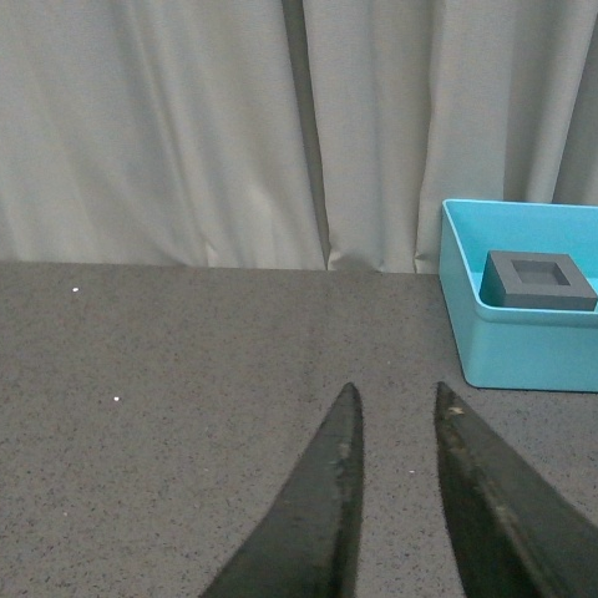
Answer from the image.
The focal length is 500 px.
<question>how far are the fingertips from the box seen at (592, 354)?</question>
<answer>414 mm.</answer>
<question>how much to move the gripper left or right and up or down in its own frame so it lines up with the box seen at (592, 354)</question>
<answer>Right 220 mm, then down 197 mm.</answer>
